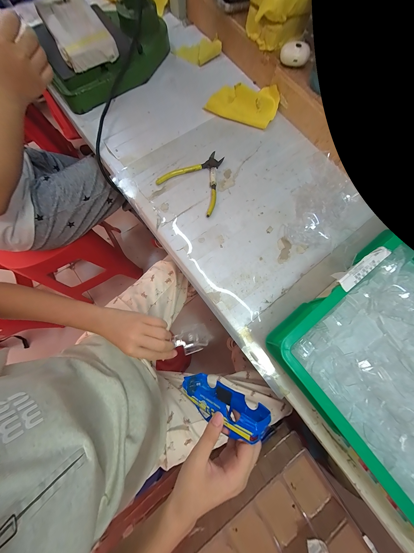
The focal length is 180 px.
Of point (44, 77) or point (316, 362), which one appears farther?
point (44, 77)

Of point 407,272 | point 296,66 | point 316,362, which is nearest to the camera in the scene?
point 316,362

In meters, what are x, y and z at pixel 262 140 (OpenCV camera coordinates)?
(0.131, -0.321, 0.420)

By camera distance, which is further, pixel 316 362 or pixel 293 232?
pixel 293 232

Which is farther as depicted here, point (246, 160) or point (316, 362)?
point (246, 160)

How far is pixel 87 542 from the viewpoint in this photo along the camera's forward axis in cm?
18.9

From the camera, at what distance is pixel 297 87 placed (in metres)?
0.392

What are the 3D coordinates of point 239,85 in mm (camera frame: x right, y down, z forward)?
(73, -430, 400)

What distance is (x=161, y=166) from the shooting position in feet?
1.275

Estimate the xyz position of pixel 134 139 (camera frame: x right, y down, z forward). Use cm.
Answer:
(-16.6, -31.3, 40.4)

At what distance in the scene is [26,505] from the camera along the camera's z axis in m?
0.161

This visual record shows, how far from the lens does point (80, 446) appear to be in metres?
0.221

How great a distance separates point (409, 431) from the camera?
0.269 meters

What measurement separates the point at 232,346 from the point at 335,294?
0.788 metres

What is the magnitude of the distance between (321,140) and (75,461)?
27.83 inches

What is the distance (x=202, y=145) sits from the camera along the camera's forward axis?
0.406m

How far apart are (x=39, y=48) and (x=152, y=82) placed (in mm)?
229

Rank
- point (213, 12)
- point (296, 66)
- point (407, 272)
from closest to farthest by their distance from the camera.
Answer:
point (407, 272)
point (296, 66)
point (213, 12)

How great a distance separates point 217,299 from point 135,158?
0.357m

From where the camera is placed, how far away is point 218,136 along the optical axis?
0.410 meters

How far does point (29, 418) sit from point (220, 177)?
1.552ft

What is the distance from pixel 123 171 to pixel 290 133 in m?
0.404

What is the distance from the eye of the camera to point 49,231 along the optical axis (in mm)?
510
